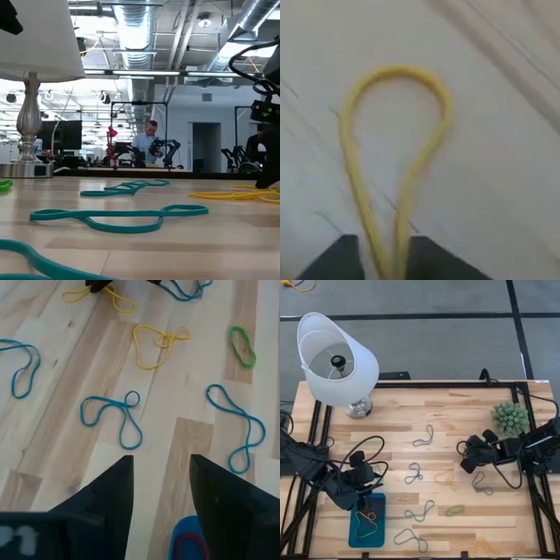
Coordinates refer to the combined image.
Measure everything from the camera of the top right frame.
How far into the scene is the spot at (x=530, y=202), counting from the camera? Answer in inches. 4.7 inches from the camera.
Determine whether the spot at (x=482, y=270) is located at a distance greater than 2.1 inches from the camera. Yes.
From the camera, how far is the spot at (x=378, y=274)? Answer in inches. Looks like 4.1 inches.
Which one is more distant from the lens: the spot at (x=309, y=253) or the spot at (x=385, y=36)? The spot at (x=385, y=36) sits farther back.
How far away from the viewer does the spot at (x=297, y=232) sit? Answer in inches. Approximately 4.1 inches.
